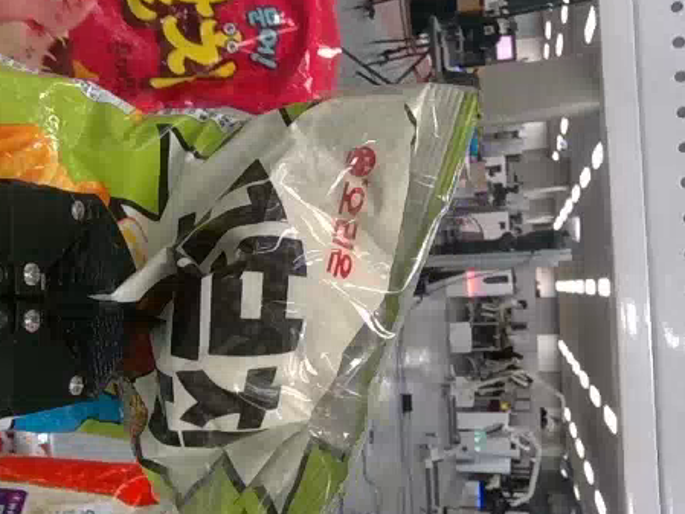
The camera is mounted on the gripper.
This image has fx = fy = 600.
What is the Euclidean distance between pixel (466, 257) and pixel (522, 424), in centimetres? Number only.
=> 260
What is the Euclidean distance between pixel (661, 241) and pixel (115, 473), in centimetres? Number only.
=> 29
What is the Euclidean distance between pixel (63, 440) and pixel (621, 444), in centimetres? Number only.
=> 28
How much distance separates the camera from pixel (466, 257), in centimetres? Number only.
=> 447
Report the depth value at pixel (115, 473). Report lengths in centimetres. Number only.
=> 31
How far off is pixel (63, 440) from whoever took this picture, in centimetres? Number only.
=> 31
